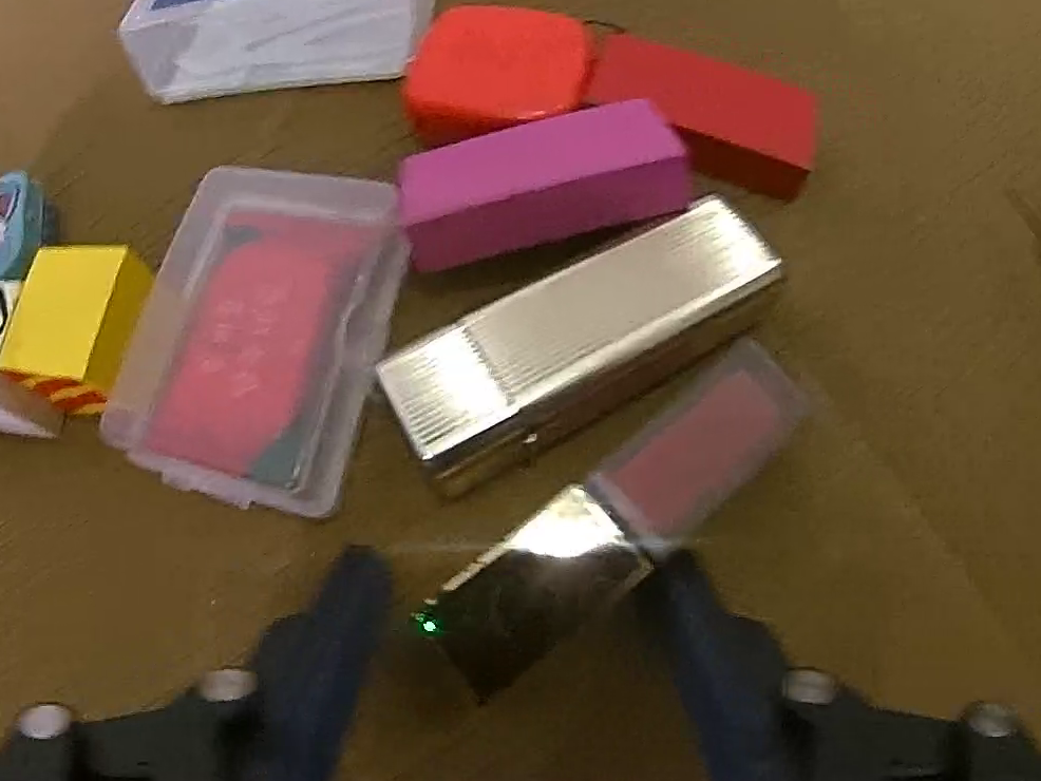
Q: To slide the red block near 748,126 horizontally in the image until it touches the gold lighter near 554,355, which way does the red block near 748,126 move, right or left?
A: left
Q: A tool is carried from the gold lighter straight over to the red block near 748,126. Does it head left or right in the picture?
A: right
